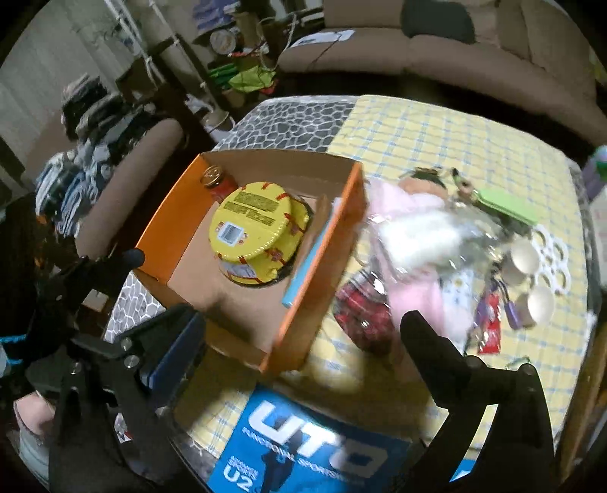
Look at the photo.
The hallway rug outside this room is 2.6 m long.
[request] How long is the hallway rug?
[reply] The hallway rug is 2.6 m long.
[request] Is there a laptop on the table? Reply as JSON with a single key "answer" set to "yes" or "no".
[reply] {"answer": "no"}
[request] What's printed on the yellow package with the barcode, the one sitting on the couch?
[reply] It's in the open box, not on the couch.
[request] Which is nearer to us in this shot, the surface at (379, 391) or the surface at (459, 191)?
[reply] surface at (379, 391)
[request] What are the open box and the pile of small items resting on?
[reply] They're on a table covered with a checked cloth over a stone-patterned one.
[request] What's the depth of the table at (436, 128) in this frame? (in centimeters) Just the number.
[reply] 36.4
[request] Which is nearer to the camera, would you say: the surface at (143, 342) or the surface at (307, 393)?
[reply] surface at (143, 342)
